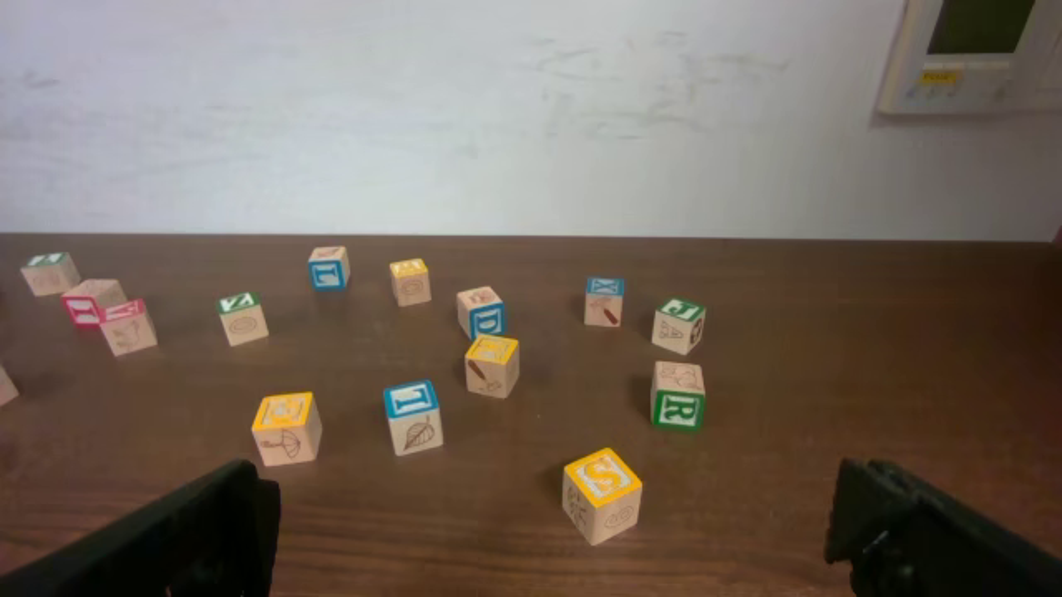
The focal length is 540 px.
Horizontally in the photo, is the path from the green R-sided cube @ (676, 398) to the W-sided cube @ (410, 403) to the right or to the left?

left

Can you confirm whether the green R-sided cube @ (676, 398) is wider than 50mm?

nope

Is the W-sided cube @ (410, 403) slimmer than 15mm?

nope

